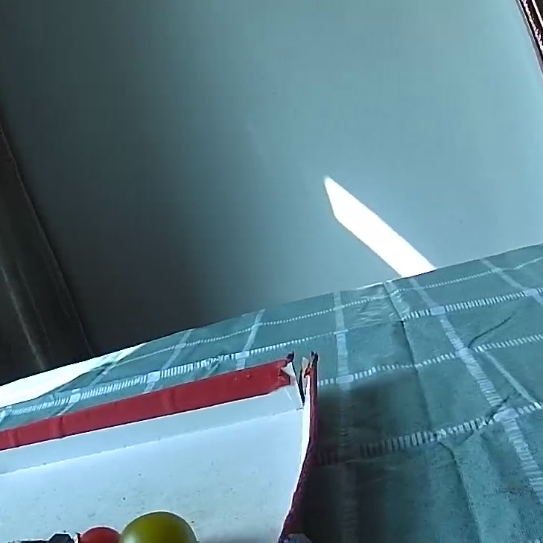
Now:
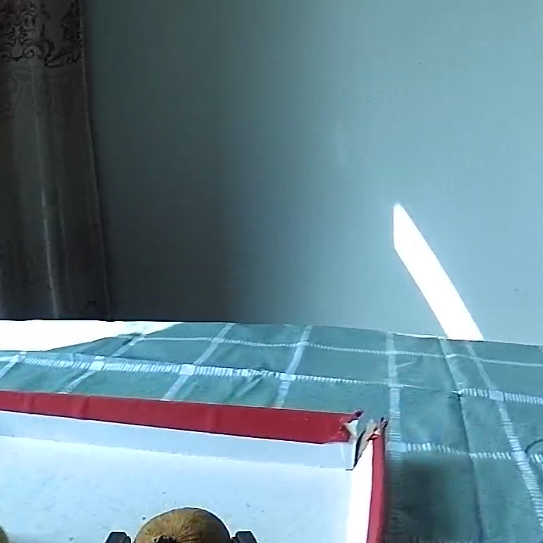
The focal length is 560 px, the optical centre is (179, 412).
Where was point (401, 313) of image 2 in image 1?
[358, 274]
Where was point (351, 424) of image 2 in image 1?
[287, 367]
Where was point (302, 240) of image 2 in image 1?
[250, 240]
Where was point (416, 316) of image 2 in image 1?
[371, 273]
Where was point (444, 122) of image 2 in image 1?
[344, 88]
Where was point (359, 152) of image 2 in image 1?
[276, 141]
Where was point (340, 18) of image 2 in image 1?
[220, 23]
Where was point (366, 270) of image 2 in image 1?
[317, 248]
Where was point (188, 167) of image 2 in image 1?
[127, 205]
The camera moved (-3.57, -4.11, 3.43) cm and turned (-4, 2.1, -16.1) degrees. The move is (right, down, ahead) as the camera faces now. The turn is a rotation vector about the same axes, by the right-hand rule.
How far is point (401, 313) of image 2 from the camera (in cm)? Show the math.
Match in image 1: (358, 274)
Lens distortion: too large to triangulate
Estimated depth: about 102.4 cm
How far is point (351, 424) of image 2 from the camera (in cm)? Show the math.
Match in image 1: (287, 367)
Lens distortion: too large to triangulate
Estimated depth: about 31.4 cm
